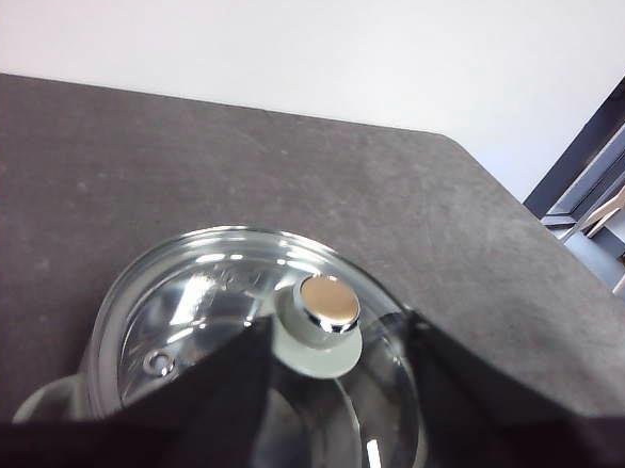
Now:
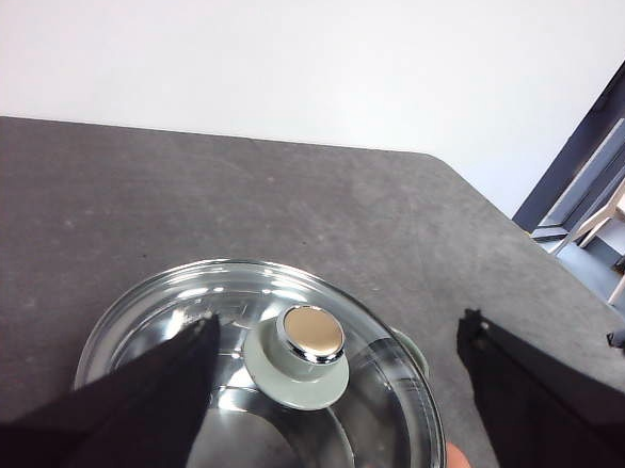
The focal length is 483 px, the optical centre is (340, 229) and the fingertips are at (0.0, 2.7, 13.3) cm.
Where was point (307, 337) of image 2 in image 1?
[323, 306]
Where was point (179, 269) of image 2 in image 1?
[197, 233]
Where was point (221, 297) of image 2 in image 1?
[237, 265]
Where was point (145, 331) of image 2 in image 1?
[162, 292]
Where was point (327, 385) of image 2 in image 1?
[341, 354]
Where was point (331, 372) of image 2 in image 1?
[344, 342]
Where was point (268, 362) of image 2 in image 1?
[283, 329]
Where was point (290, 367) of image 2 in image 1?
[305, 334]
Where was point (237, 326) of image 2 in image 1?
[249, 296]
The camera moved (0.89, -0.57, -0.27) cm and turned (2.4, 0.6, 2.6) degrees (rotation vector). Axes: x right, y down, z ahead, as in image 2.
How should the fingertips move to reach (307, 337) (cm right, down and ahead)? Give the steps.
Same point in image 1: (323, 306)
Lens distortion: small
With the camera's turn undone = (323, 306) rotated by (-2.4, -0.6, -2.6) degrees = (322, 328)
Disparity in x = 322 - 307 = 15 px
Pixels from centre = 322 - 340 = -18 px
Depth = (focal length * move right - pixels from centre * move ahead) / disparity = (483 * 0.89 - (-18) * (-0.27)) / 15 = (429.87 - 4.86) / 15 = 425.01 / 15 = 28.3 cm
Right of the camera = (x - centre x) * depth / focal length = (307 - 340) * 28.3 / 483 = -1.9 cm
Down from the camera = (y - centre y) * depth / focal length = (337 - 229) * 28.3 / 483 = 6.3 cm
From the fingertips = (right, down, depth) - fingertips = (-1.9, 6.3, 28.3) - (0.0, 2.7, 13.3) = (-1.9, 3.6, 15.0) cm
Is that point where the fingertips would close? no
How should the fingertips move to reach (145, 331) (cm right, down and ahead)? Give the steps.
Same point in image 1: (162, 292)
Lens distortion: small, but the point shifts too little to triangulate reliably
Depth by eye: about 32.1 cm
Right of the camera = (x - centre x) * depth / focal length = (145 - 340) * 32.1 / 483 = -13.0 cm
Down from the camera = (y - centre y) * depth / focal length = (331 - 229) * 32.1 / 483 = 6.8 cm
From the fingertips = (right, down, depth) - fingertips = (-13.0, 6.8, 32.1) - (0.0, 2.7, 13.3) = (-13.0, 4.1, 18.8) cm
Is that point where the fingertips would close? no
